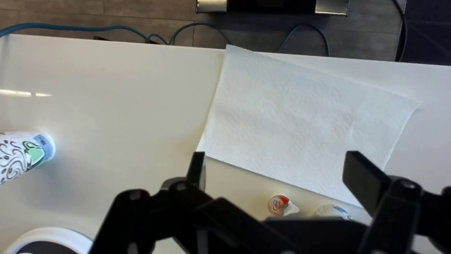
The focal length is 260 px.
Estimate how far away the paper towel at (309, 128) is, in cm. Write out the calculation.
Actual size ≈ 27.8 cm
Edge pixels: (214, 97), (390, 154)
Apparent size = √((390 − 214)² + (154 − 97)²) = 185 px
Distance from the camera = focal length × actual size / apparent size = 260 × 27.8 / 185 = 39.1 cm
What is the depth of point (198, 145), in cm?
41.6
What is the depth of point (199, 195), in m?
0.11
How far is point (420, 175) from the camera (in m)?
0.39
